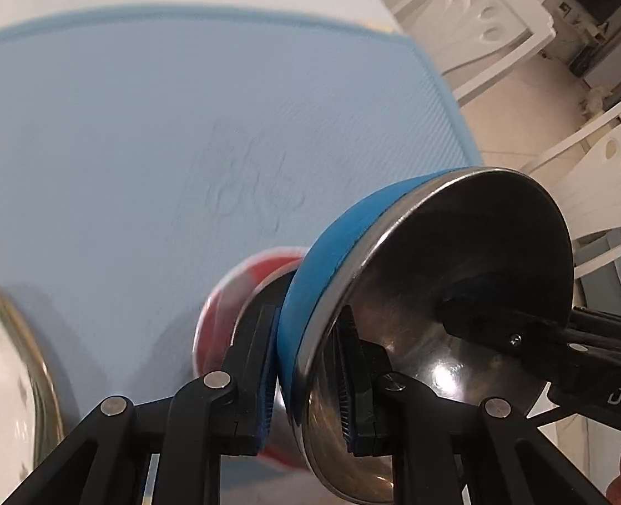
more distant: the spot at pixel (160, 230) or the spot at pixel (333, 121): spot at pixel (333, 121)
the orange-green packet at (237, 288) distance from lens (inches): Can't see any orange-green packet.
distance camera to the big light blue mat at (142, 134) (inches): 10.2
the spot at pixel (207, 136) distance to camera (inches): 10.9
